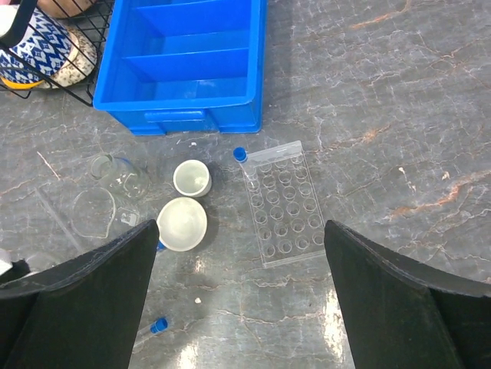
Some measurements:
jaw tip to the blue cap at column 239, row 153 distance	0.165 m
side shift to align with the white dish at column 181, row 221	0.074 m left
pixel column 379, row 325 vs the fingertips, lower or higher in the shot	lower
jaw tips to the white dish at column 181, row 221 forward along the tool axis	0.127 m
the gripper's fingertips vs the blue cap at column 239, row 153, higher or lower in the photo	lower
